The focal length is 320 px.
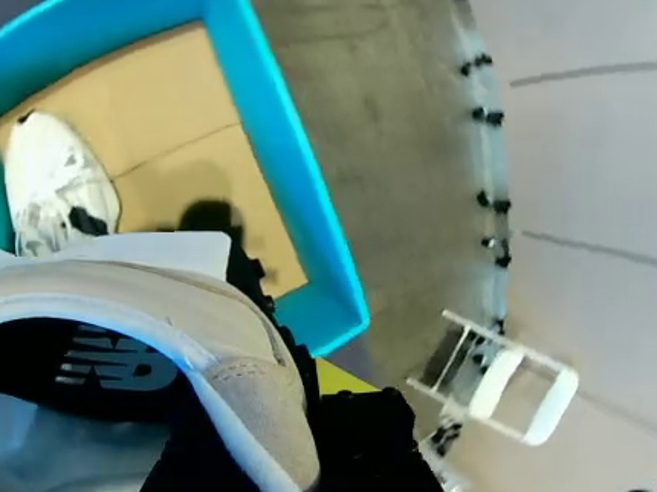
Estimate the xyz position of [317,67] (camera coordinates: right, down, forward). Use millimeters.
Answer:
(-30, -703, 1136)

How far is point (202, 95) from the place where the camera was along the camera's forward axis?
308 millimetres

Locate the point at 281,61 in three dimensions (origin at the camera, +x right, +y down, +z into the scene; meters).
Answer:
(-0.162, -0.701, 1.074)

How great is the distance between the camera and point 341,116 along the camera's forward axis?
1215mm

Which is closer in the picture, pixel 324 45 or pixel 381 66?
pixel 324 45

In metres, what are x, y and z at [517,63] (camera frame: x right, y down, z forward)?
(1.018, -0.933, 1.274)

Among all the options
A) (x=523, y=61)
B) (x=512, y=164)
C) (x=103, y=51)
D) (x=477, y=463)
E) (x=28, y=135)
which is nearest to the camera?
(x=28, y=135)

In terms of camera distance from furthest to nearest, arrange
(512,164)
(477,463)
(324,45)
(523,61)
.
(477,463), (512,164), (523,61), (324,45)

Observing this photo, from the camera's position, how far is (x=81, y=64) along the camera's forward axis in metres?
0.236

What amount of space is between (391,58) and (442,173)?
0.597 metres

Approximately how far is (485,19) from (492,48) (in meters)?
0.187

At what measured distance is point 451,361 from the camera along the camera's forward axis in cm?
165.4

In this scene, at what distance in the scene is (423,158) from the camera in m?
1.425

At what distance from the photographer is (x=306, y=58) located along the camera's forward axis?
111.1 centimetres

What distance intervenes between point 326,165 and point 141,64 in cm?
97.8

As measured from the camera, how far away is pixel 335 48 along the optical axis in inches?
45.40

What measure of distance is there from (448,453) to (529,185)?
1.940 metres

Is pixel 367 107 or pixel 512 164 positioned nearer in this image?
pixel 367 107

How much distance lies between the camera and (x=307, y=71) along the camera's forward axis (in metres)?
1.123

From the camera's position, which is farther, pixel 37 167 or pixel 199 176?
pixel 199 176

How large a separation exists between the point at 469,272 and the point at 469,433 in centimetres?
118.3

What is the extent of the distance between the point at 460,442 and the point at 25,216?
2.564 meters

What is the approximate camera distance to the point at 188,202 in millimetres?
325
